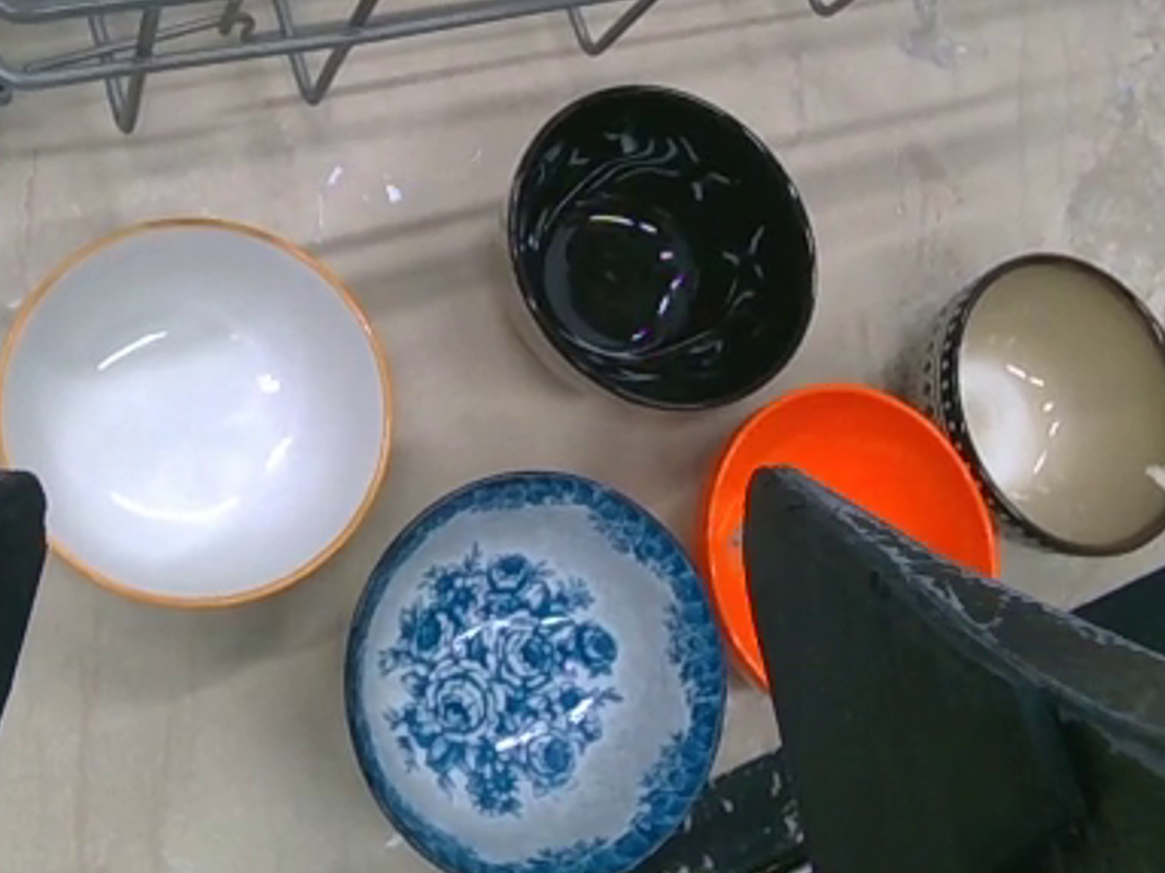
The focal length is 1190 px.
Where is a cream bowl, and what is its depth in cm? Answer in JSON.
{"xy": [193, 399], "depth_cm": 37.2}
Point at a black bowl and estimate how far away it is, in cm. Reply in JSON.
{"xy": [661, 232], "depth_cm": 43.9}
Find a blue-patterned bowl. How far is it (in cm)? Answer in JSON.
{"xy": [533, 649], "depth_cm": 39.2}
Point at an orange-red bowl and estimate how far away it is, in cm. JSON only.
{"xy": [856, 439], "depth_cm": 41.8}
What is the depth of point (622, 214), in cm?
43.6
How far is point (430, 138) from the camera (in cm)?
44.1
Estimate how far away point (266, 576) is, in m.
0.335
